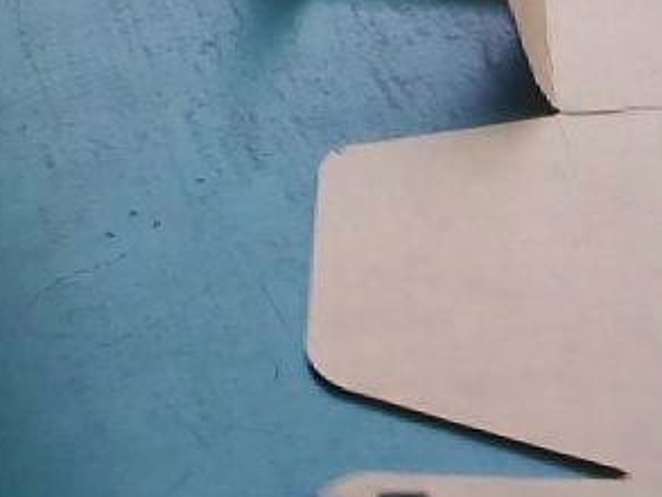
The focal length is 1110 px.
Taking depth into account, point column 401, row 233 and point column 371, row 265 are 2.1 cm apart.
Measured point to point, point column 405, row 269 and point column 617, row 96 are 14.2 cm apart.
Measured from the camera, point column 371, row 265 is 39.7 cm away.
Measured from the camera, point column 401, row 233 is 41.1 cm away.
